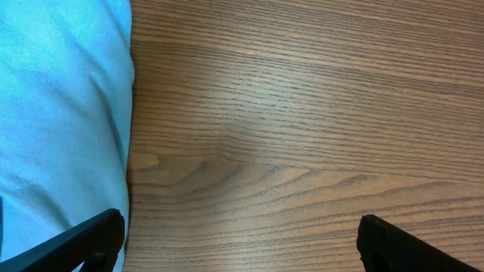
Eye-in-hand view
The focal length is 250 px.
Q: What's the distance between the gripper's fingertips and the garment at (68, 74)? A rough figure will do.
A: 16cm from the fingertips.
